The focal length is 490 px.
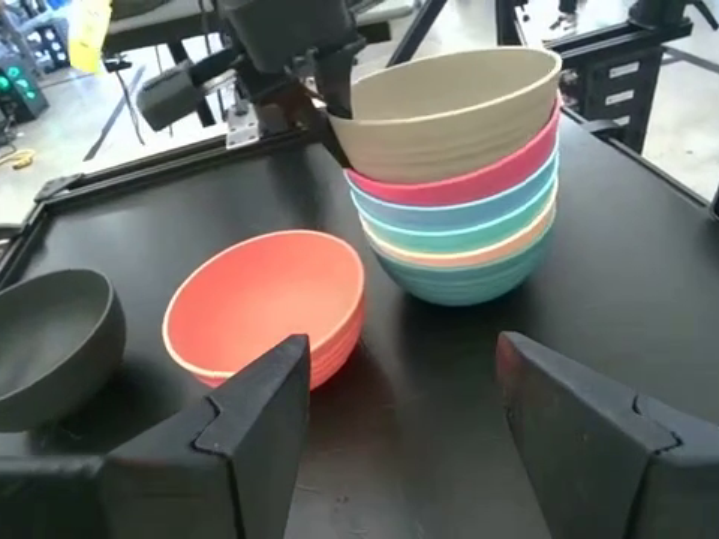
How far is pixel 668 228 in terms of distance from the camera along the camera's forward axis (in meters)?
0.420

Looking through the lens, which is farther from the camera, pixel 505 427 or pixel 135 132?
pixel 135 132

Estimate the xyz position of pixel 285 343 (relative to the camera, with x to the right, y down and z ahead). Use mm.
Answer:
(-15, 15, 100)

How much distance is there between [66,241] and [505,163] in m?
0.596

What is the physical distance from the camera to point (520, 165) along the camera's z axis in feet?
0.954

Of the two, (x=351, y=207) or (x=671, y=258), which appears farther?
(x=351, y=207)

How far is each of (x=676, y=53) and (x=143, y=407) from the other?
3389 millimetres

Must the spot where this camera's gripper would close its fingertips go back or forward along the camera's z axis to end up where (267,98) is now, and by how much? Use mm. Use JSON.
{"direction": "forward", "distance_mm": 168}

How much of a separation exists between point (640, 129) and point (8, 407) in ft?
3.078

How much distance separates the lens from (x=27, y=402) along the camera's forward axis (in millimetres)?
332

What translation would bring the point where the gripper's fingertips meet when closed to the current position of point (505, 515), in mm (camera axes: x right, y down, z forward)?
(73, 121, 164)

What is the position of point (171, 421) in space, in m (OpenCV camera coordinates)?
(-0.026, 0.021, 0.067)

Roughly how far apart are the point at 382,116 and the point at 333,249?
0.360 ft

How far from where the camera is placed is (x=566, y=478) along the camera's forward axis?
7.7 cm

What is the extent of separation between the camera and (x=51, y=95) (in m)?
4.943

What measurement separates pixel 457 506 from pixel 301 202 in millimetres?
399

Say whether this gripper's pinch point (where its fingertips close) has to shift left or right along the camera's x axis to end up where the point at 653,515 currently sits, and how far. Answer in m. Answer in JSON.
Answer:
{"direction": "right", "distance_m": 0.025}

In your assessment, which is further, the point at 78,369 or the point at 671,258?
the point at 671,258

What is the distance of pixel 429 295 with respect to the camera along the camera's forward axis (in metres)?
0.373

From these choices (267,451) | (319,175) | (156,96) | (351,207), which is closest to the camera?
(267,451)

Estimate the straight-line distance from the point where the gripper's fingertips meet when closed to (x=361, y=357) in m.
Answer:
0.280

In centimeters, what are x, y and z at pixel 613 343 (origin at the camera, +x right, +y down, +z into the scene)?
(18.2, 5.3, 34.4)

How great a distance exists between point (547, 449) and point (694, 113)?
275.1 centimetres

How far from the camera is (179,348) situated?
1.104 ft

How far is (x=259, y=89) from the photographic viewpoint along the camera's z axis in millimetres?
275

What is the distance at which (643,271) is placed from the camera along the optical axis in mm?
388

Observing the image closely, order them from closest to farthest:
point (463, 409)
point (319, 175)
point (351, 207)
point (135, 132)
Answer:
point (463, 409) → point (351, 207) → point (319, 175) → point (135, 132)
